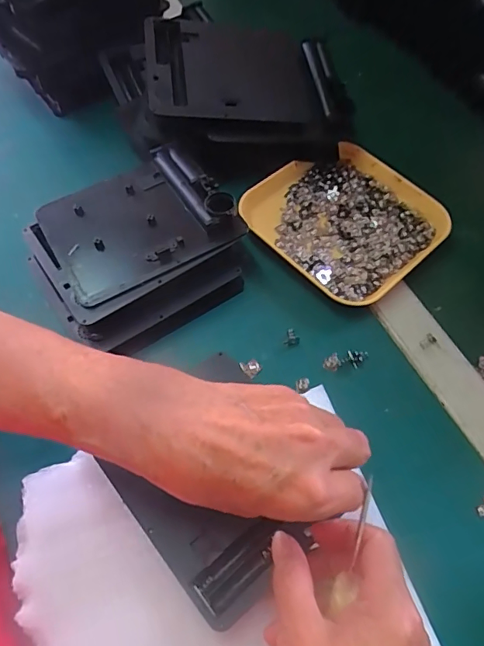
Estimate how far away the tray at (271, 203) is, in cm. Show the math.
Opposite edges: (285, 166), (410, 272)
Real size: about 14.3 cm
Size in the image = sqrt((410 - 285)^2 + (272 - 166)^2) = 164 px
Focal length: about 480 px
Depth = focal length * real size / size in the image = 480 * 14.3 / 164 = 41.9 cm
